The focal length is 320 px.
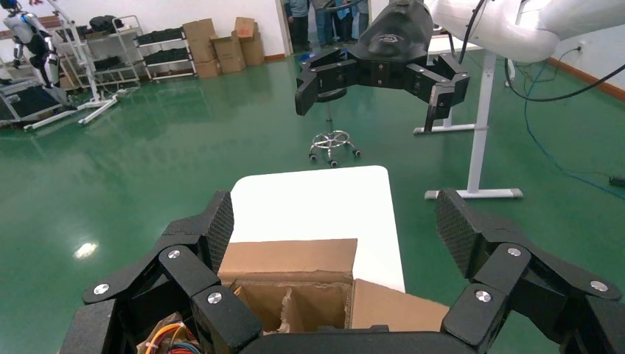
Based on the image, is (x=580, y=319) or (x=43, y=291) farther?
(x=43, y=291)

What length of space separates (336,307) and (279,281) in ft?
0.290

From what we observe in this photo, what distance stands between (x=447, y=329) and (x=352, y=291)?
0.359 metres

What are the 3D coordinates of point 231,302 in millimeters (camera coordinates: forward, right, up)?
(85, -22, -32)

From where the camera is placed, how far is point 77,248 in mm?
2059

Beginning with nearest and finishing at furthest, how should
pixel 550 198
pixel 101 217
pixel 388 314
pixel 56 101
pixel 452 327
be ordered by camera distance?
1. pixel 452 327
2. pixel 388 314
3. pixel 550 198
4. pixel 101 217
5. pixel 56 101

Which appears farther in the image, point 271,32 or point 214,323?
point 271,32

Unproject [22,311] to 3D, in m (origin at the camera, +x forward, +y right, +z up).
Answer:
(1.682, -1.536, -0.692)

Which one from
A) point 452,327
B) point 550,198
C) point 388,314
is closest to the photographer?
point 452,327

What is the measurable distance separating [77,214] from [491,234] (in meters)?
2.916

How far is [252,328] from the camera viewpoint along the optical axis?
0.252 feet

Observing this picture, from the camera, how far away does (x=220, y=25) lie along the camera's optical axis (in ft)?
17.133

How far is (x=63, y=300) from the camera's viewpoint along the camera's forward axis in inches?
67.97

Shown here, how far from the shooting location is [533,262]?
4.09 inches

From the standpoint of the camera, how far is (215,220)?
0.132m

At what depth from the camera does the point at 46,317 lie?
5.372 ft

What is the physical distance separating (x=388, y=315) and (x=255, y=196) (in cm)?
85.4

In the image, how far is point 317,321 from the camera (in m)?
0.466

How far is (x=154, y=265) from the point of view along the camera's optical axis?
0.349 ft

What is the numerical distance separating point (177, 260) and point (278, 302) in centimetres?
38.9

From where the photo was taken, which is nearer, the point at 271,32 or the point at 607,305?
the point at 607,305

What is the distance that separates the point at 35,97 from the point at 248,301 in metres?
5.743

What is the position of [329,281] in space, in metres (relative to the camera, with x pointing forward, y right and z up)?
(0.444, 0.022, -0.139)
